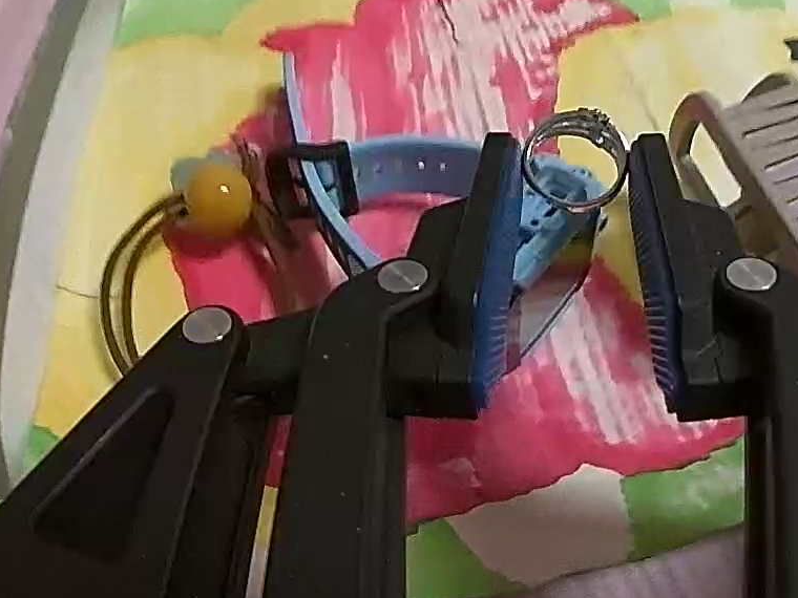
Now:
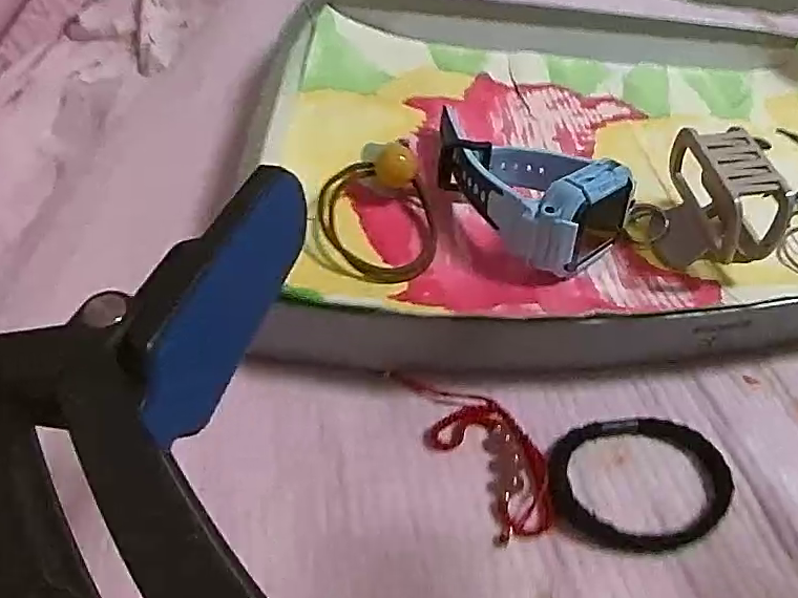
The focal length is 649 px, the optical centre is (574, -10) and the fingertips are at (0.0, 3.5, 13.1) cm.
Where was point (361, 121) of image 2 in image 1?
[195, 89]
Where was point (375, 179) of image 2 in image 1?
[193, 221]
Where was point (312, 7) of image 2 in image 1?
out of view
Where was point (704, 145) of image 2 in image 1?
[729, 124]
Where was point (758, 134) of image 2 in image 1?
out of view
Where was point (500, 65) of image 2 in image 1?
out of view
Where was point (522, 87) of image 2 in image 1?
out of view
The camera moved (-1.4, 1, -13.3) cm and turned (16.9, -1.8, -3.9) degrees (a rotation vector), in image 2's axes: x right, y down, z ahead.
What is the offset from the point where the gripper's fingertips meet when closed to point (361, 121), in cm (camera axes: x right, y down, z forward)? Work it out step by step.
Same point in image 1: (195, 89)
Lens distortion: too large to triangulate
Depth ≈ 29.7 cm
Right of the camera ≈ -10.3 cm
Down from the camera ≈ 6.3 cm
Offset = (right, down, depth) - fingertips = (-10.3, 6.3, 29.7) - (0.0, 3.5, 13.1) = (-10.3, 2.8, 16.6) cm
Is that point where the fingertips would close? no
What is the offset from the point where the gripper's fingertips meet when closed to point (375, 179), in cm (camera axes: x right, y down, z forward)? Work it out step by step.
Same point in image 1: (193, 221)
Lens distortion: large, but it mostly cancels out here
Without the rotation = (193, 221) rotated by (-16.9, 1.8, 3.9) degrees = (138, 430)
Disparity in y = 430 - 179 = 251 px
Pixels from centre = 430 - (-10) = 440 px
Depth = (focal length * move down - pixels from centre * move ahead) / disparity = (649 * 1 - 440 * (-13.3)) / 251 = (649 - (-5852)) / 251 = 6501 / 251 = 25.9 cm
Right of the camera ≈ -8.5 cm
Down from the camera ≈ 8.1 cm
Offset = (right, down, depth) - fingertips = (-8.5, 8.1, 25.9) - (0.0, 3.5, 13.1) = (-8.5, 4.6, 12.8) cm
Is that point where the fingertips would close? no
